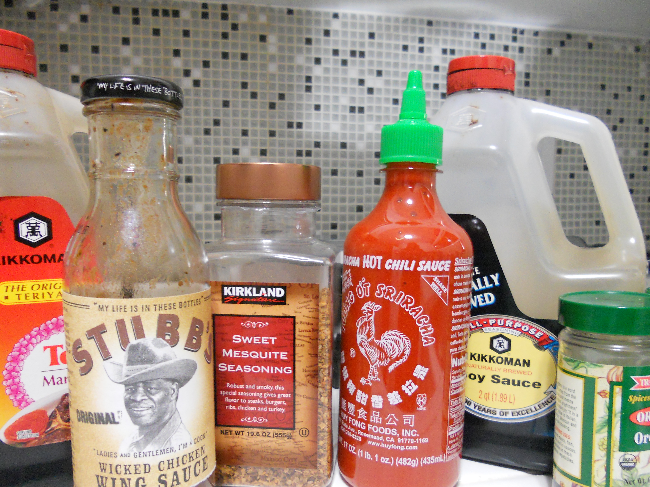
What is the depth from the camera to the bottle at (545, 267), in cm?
36.5
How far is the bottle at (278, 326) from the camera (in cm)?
32.7
